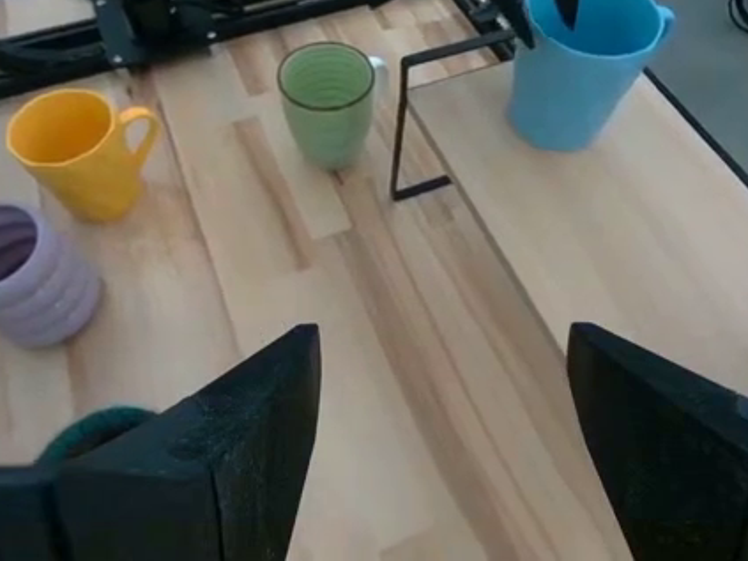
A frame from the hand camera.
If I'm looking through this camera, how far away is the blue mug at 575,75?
Around 363 millimetres
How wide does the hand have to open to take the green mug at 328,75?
Around 86 millimetres
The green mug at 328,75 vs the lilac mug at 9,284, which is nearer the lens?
The lilac mug
